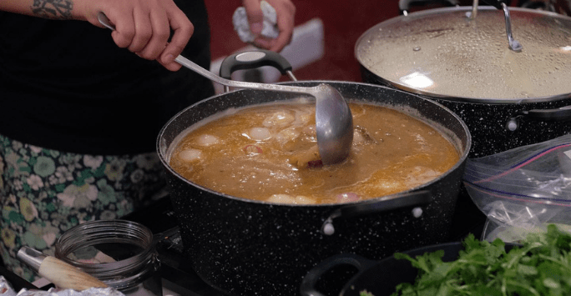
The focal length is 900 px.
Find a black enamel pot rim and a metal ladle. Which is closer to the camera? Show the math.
Black enamel pot rim: at (319, 205), depth ≈ 83.9 cm
Metal ladle: at (325, 107), depth ≈ 99.9 cm
Compare the depths: 83.9 < 99.9
Closer: black enamel pot rim
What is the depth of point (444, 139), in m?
1.058
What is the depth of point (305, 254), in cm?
87.2
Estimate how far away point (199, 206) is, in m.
0.889
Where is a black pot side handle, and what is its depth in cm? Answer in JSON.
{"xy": [380, 208], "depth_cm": 83.8}
